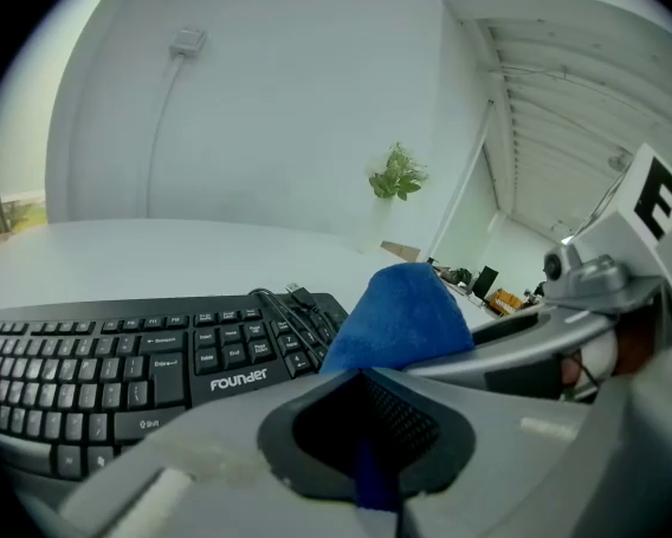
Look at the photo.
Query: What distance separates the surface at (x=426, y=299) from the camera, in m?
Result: 0.084
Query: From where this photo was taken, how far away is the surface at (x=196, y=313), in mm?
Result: 132
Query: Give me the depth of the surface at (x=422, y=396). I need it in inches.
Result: 2.3
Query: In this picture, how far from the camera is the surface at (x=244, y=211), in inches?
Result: 23.3
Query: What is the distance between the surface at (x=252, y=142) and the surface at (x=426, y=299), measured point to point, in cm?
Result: 67.4
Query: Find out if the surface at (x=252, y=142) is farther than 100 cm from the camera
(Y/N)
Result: N
